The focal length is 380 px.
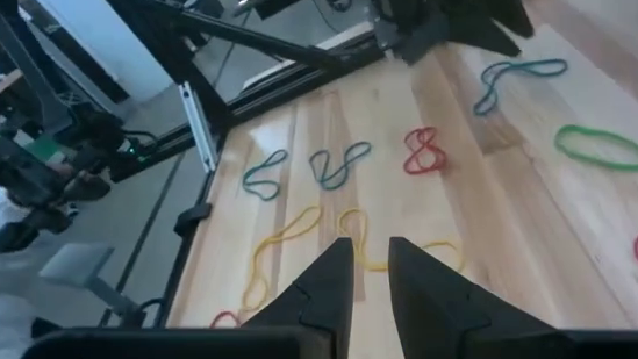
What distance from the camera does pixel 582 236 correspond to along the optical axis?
10.13 inches

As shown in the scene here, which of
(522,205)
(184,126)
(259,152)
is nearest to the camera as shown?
(522,205)

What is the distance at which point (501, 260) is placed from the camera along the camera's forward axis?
0.902 feet

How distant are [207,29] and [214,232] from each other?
12.20 inches

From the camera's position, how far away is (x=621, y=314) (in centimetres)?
21.6

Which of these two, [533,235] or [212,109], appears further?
[212,109]

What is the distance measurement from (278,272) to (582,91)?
34.3 cm

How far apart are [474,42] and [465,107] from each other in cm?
6.8

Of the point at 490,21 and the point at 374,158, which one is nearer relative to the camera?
the point at 490,21

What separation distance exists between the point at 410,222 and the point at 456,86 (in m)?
0.201

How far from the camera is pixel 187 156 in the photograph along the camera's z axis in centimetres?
70.2

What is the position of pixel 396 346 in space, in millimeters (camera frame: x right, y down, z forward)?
(57, 122, 270)

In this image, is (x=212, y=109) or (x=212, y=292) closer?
(x=212, y=292)

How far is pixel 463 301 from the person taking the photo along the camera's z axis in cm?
6.7

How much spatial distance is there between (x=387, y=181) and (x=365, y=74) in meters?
0.246

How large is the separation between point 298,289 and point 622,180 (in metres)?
0.304

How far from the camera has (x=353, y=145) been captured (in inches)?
18.37

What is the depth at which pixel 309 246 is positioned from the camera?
38.4cm

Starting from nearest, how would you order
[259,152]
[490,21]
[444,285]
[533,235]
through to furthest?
[444,285] → [533,235] → [490,21] → [259,152]

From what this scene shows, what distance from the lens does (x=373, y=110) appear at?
49.8 cm

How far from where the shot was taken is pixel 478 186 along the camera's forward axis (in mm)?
332

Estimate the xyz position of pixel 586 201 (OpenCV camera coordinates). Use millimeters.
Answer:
(201, 17, 273)

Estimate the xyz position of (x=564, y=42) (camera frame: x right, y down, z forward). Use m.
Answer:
(0.272, -0.152, 0.407)
